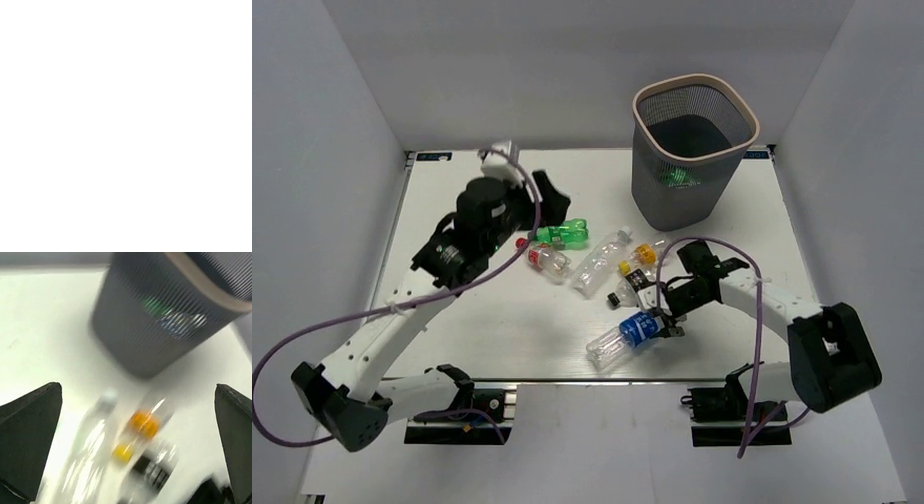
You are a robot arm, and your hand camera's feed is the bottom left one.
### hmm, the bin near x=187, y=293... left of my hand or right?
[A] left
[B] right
B

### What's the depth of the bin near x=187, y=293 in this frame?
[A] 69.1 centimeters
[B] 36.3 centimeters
B

